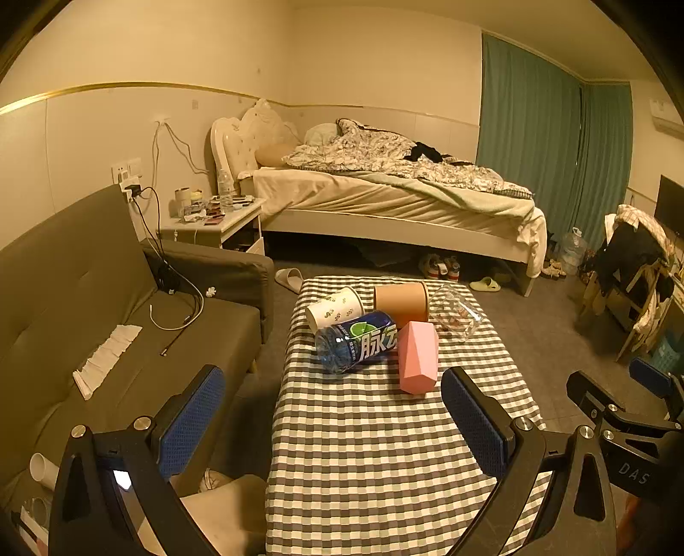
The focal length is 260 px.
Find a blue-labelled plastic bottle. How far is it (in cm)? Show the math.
Position in the image: (343, 344)
Endpoints: (318, 354), (396, 330)
Apparent size = sqrt((396 - 318)^2 + (354 - 330)^2) = 82 px
True size: about 12.0 cm
Depth = focal length * true size / apparent size = 260 * 12.0 / 82 = 38.0 cm
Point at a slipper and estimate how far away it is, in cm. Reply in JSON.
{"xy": [487, 284], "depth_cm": 155.3}
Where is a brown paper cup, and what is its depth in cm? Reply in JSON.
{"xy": [405, 302], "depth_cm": 42.1}
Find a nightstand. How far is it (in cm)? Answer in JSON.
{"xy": [240, 238], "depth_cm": 138.4}
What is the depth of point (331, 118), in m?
2.402
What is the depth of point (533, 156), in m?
2.174
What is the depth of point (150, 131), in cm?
80.0
